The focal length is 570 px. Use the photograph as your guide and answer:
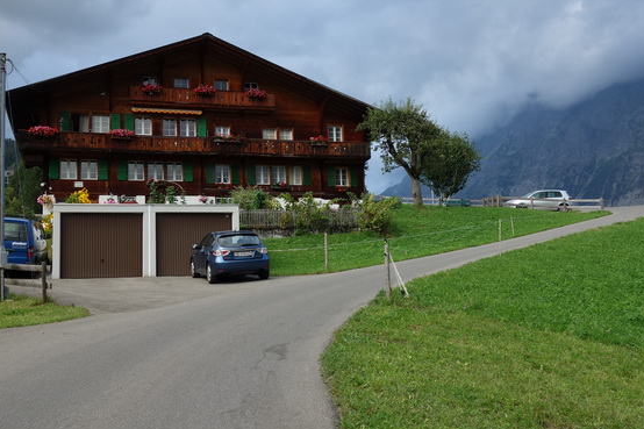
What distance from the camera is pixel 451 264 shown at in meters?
18.1

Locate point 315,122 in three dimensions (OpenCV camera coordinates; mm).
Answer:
(-464, -6621, 40898)

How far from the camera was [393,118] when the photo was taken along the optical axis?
39.1 metres

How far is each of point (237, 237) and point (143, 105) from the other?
22.3m

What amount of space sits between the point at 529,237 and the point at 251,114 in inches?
857

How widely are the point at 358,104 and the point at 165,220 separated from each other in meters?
22.1

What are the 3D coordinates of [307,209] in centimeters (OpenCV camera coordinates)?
(-73, -25, 2843)

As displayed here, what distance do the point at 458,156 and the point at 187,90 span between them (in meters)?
34.3

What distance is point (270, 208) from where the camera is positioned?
29.4 meters

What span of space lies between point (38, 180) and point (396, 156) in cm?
4361

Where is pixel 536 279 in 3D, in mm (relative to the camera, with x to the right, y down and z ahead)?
(4931, 1488, 13126)

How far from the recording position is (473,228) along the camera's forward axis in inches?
1229

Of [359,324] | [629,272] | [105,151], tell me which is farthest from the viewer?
[105,151]

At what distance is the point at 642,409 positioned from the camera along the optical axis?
572 centimetres

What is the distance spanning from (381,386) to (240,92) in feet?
114

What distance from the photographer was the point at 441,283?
13604 millimetres

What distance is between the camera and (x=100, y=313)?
1359 cm

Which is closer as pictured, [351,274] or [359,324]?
[359,324]

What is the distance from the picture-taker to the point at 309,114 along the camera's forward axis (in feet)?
134

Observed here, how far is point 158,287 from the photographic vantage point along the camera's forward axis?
60.6 feet

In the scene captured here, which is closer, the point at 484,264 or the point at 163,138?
the point at 484,264

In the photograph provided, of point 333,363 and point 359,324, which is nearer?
point 333,363

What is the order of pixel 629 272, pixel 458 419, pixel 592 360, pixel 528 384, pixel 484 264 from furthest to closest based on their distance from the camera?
pixel 484 264 > pixel 629 272 > pixel 592 360 > pixel 528 384 > pixel 458 419
